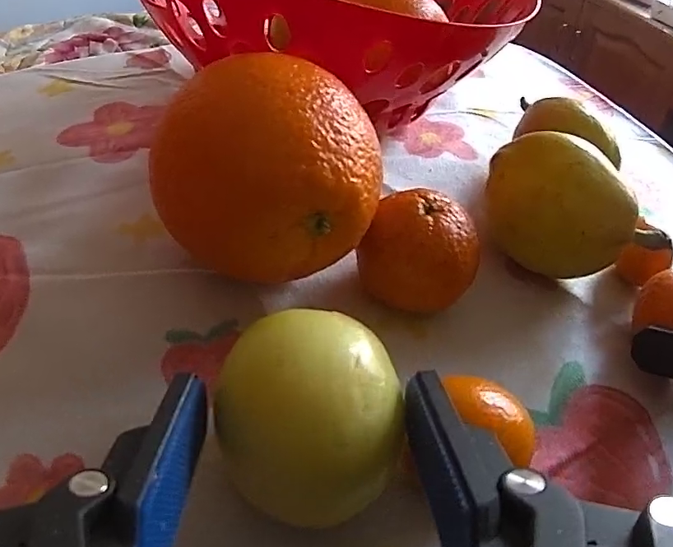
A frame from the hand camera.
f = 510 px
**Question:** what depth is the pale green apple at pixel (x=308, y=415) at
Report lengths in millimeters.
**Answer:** 104 mm

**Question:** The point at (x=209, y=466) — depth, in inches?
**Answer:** 5.3 in

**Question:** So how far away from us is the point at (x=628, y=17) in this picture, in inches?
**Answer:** 43.4 in

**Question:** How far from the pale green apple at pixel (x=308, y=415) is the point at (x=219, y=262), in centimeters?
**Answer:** 6.7 cm

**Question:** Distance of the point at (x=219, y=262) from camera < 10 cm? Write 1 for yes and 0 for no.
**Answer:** 0

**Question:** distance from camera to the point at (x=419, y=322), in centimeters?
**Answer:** 18.7 cm

